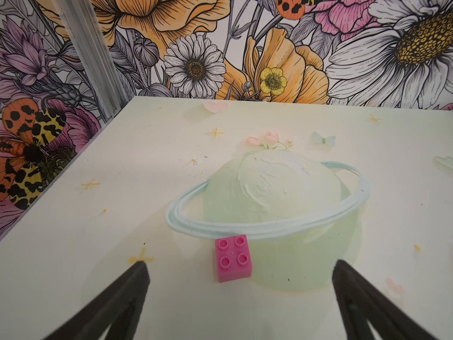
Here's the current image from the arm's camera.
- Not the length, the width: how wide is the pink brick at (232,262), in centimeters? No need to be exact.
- 3 cm
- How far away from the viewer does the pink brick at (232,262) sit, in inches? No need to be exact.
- 7 in
